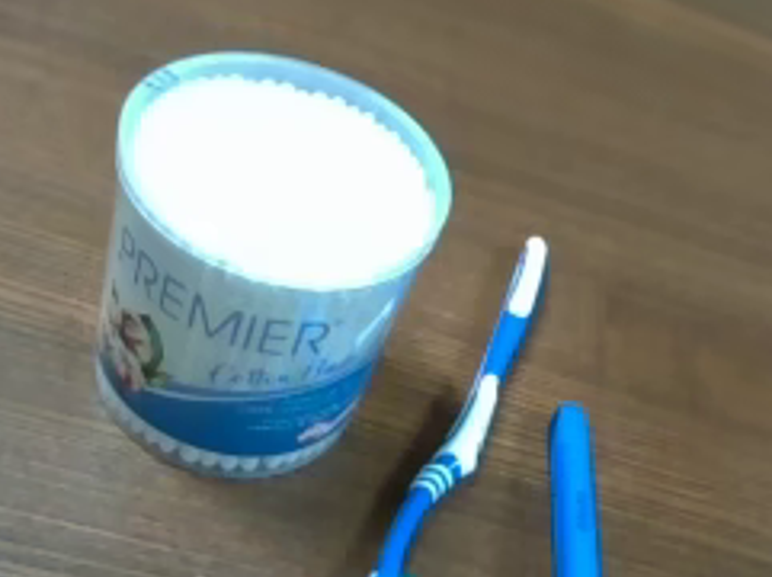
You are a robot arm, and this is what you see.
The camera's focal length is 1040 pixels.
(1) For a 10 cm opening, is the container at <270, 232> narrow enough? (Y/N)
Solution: Y
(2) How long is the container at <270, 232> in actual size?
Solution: The object referred to as the container at <270, 232> is roughly 10.7 cm long.
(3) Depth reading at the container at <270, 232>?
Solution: The photo places the container at <270, 232> at a depth of 23.1 cm.
